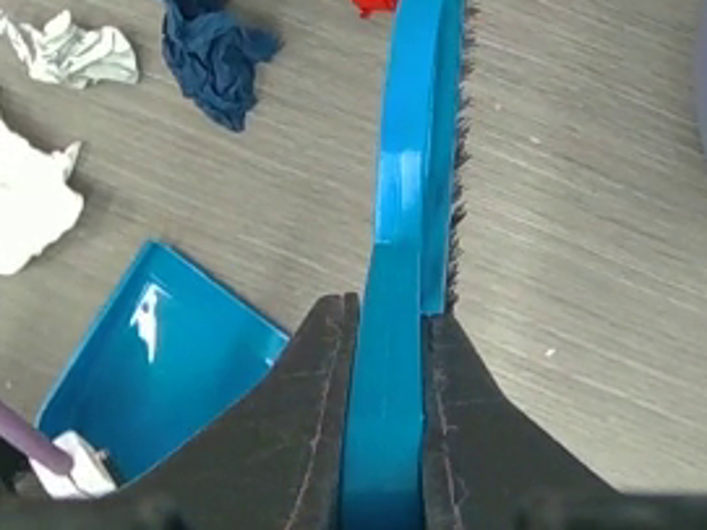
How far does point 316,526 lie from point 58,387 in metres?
0.405

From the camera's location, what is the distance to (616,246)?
0.431m

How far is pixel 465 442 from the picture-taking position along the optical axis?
0.092 metres

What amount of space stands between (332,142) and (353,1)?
0.063 m

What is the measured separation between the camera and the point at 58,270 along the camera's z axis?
0.480m

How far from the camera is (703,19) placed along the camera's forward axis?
0.393m

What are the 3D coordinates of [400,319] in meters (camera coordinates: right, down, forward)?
(0.006, 0.006, 0.123)

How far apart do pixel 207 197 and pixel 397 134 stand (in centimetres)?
31.9

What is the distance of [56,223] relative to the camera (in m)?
0.457

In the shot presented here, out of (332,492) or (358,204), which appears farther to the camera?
(358,204)

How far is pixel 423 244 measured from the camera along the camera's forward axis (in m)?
0.143

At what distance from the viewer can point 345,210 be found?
453 mm

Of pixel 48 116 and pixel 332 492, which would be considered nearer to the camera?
pixel 332 492

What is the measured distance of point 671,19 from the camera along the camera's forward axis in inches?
16.72

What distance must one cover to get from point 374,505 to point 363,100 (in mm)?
362

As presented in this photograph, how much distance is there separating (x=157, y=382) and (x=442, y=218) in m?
0.333

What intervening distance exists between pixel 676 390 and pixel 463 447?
36.1 centimetres

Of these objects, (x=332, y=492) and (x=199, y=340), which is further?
(x=199, y=340)

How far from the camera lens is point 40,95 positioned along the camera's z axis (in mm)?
482

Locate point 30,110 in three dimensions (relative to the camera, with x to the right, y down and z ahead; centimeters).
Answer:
(-15.1, -7.3, 48.3)

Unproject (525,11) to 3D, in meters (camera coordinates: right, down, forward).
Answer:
(0.075, -0.110, 0.437)
